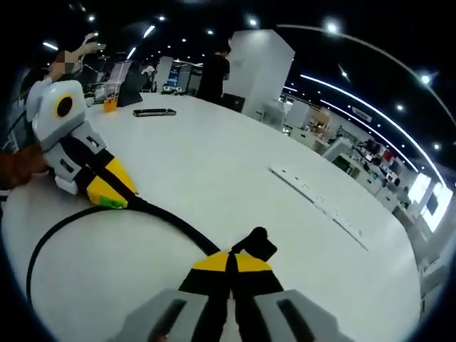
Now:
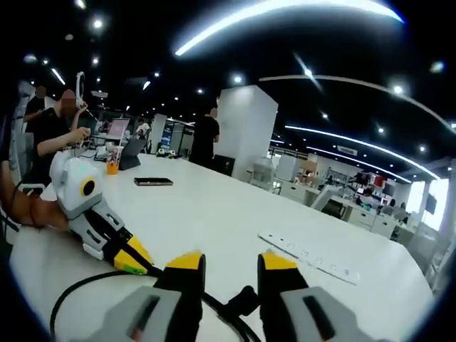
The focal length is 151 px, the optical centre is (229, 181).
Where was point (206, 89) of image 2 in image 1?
[216, 30]
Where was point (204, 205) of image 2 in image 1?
[209, 133]
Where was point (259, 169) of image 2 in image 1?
[270, 111]
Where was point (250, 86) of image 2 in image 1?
[266, 30]
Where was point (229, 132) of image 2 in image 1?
[241, 72]
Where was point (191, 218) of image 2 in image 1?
[193, 144]
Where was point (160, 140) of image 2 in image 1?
[166, 81]
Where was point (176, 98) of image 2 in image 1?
[183, 40]
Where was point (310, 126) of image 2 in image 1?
[327, 80]
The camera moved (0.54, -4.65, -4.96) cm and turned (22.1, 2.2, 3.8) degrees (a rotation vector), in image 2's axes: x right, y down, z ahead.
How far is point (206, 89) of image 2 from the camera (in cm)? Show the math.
In image 1: (216, 30)
Lens distortion: too large to triangulate
Estimated depth ≈ 359.0 cm
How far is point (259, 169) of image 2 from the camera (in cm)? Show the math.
In image 1: (270, 111)
Lens distortion: too large to triangulate
Estimated depth ≈ 259.5 cm
